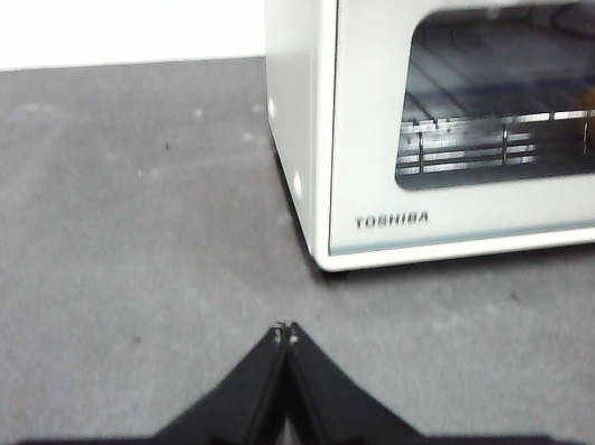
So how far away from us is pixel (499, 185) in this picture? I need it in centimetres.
27.2
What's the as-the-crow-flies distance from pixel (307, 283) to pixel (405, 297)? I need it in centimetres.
5.9
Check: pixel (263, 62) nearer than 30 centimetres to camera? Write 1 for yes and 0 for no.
0
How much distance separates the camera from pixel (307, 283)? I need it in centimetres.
31.0
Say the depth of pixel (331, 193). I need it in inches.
10.2
